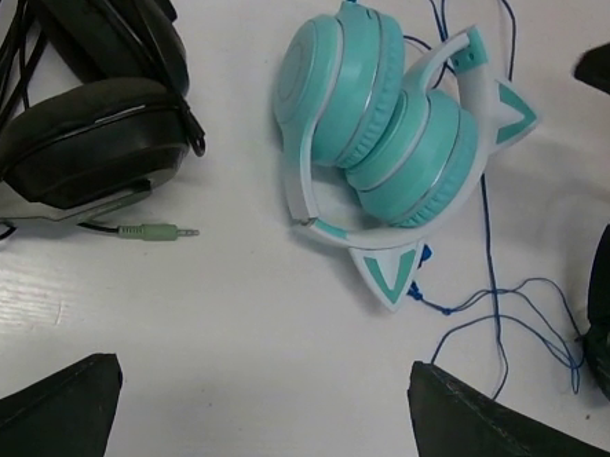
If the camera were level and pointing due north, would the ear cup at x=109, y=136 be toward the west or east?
west
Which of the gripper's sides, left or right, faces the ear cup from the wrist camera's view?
left
